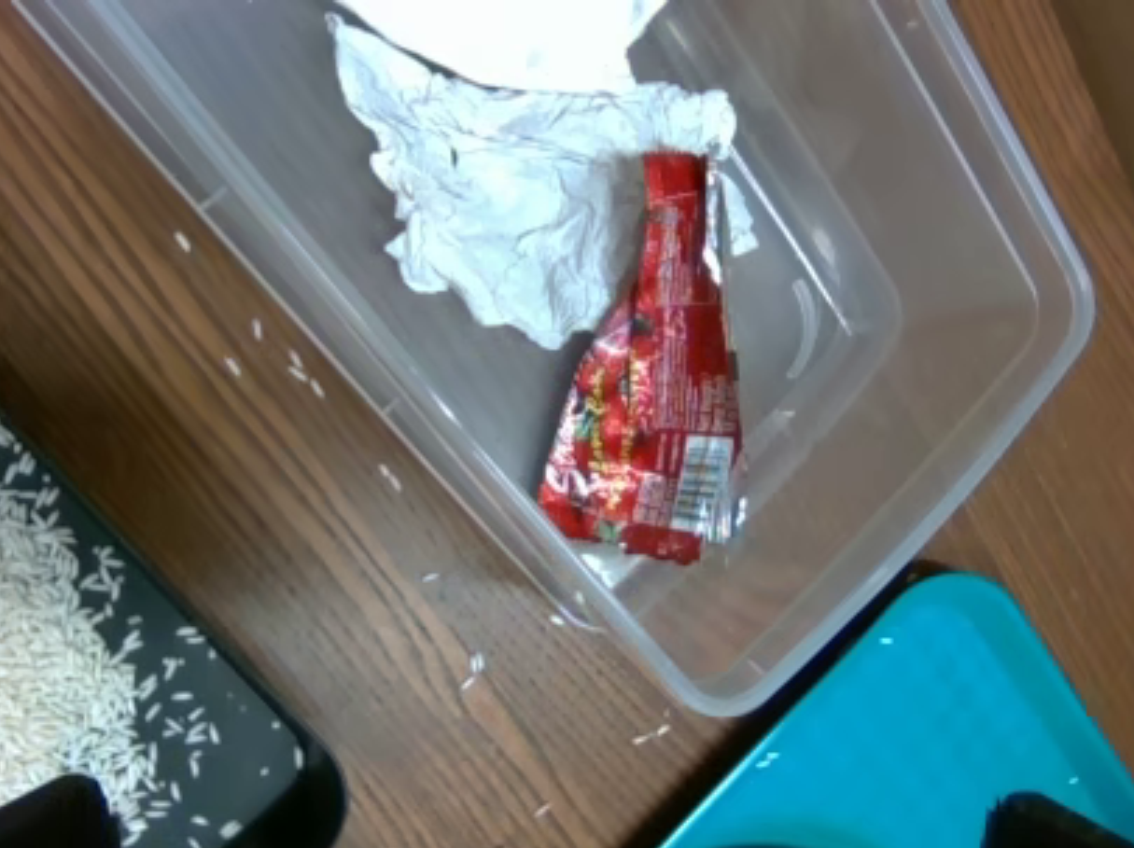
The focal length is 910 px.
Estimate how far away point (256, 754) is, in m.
0.300
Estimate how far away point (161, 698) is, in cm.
28.8
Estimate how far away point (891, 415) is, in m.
0.342
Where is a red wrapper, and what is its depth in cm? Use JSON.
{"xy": [645, 457], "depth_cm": 31.4}
